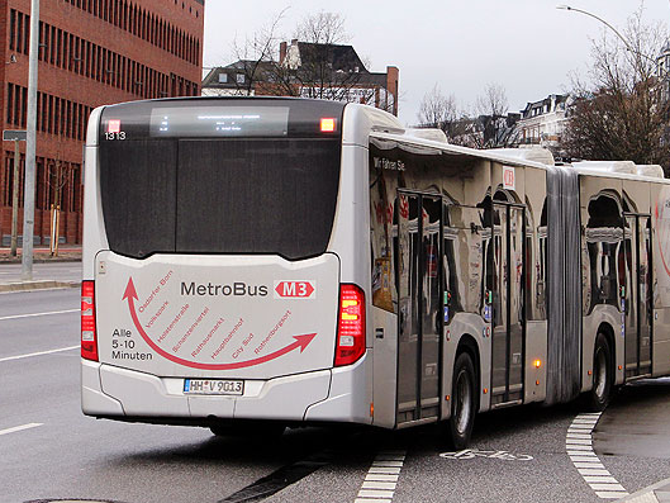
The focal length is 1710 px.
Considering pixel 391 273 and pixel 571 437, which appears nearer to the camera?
pixel 391 273

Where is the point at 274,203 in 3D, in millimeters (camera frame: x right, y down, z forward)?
(-450, -357, 12723)

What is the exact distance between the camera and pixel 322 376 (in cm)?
1247

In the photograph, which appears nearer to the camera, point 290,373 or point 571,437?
point 290,373

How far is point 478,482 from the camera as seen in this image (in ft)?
40.5

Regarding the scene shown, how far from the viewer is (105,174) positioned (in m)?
13.3

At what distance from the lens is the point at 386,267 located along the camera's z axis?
42.4 ft

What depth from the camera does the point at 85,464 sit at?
12.8m

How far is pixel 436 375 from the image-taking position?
1378cm

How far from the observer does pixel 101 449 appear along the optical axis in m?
13.8

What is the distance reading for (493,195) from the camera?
15.3 metres

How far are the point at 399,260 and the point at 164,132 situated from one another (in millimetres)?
2044

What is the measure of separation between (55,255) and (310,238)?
61.4 m

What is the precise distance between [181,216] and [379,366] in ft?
6.17

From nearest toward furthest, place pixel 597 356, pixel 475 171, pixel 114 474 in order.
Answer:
pixel 114 474, pixel 475 171, pixel 597 356

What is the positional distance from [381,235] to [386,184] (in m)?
0.40

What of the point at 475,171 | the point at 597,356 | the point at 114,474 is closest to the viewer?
the point at 114,474

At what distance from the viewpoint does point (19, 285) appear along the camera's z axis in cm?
4357

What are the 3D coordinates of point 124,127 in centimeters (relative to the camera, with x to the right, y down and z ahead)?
(-162, -96, 1324)

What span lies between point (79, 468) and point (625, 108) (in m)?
58.9

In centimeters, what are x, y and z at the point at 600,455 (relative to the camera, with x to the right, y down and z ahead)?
(222, 171, 1430)

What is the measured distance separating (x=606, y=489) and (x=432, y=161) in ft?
10.6

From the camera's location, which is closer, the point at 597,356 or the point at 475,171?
the point at 475,171
